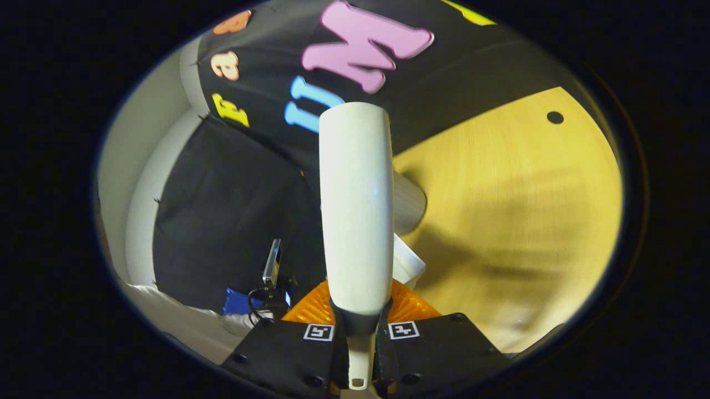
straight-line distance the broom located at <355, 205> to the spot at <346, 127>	1.7 inches
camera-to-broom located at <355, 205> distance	3.1 inches
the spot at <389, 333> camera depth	2.4 inches
